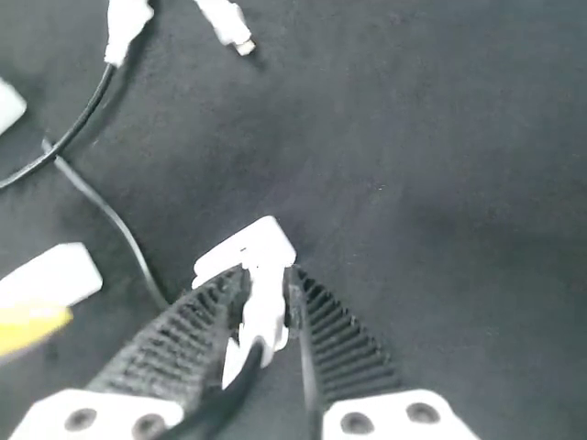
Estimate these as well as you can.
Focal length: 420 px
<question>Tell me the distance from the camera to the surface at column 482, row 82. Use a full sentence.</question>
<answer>The camera sees the surface at column 482, row 82 at a depth of 9.2 inches.</answer>
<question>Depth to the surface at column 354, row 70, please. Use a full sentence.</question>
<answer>From the look of it, the surface at column 354, row 70 is 9.4 inches from the camera.</answer>
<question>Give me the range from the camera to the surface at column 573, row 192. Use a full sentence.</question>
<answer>From the viewpoint of this photo, the surface at column 573, row 192 is 9.0 inches away.</answer>
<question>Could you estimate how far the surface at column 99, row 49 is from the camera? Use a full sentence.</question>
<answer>In this image, the depth of the surface at column 99, row 49 is roughly 9.8 inches.</answer>
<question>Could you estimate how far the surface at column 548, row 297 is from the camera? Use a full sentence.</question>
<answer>The estimated depth of the surface at column 548, row 297 from the camera is 9.0 inches.</answer>
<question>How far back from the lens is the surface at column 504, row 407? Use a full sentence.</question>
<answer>Measured from the camera, the surface at column 504, row 407 is 9.0 inches away.</answer>
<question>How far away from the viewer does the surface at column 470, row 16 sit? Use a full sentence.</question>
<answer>The range from the camera to the surface at column 470, row 16 is 9.2 inches.</answer>
